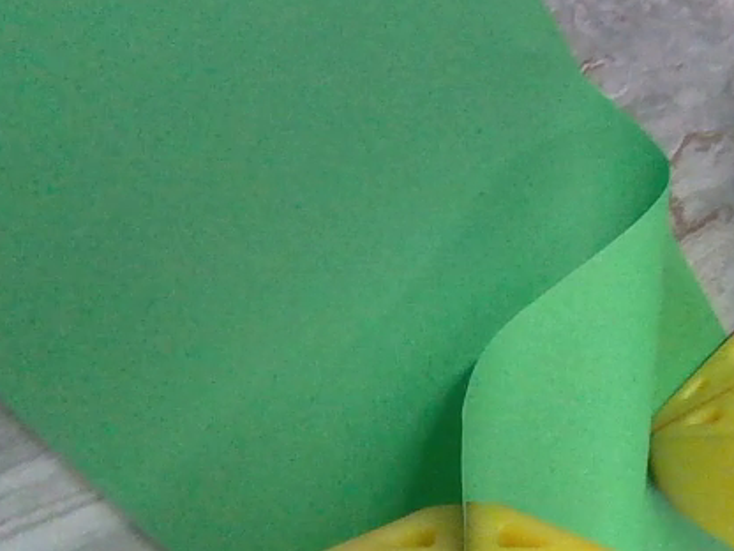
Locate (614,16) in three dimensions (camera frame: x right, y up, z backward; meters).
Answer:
(0.045, 0.048, -0.123)

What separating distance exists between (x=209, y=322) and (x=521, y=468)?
4.8cm

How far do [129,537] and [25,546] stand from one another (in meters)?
0.011

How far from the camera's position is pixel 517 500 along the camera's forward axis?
9.8 cm

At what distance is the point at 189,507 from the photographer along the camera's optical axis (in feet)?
0.297

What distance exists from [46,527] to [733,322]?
0.418 ft

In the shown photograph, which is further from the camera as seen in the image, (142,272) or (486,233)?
(486,233)

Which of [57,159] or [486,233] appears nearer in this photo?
[57,159]

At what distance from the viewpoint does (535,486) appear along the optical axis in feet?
0.322

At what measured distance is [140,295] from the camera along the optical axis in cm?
8.8

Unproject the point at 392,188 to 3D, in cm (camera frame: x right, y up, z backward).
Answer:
(0.4, 1.3, -10.3)

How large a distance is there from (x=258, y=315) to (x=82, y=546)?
0.112ft

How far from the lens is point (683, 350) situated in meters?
0.129

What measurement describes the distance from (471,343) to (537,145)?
3.6cm

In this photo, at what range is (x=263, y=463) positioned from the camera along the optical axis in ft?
0.309

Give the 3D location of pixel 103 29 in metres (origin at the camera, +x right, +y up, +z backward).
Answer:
(-0.031, 0.029, -0.087)

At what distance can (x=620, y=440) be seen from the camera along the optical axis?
10.6 centimetres

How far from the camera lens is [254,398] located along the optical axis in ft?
0.308

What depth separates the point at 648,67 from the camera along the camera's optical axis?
0.127 metres

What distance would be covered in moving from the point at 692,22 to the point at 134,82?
10.7 cm

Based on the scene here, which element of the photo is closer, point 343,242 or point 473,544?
point 473,544
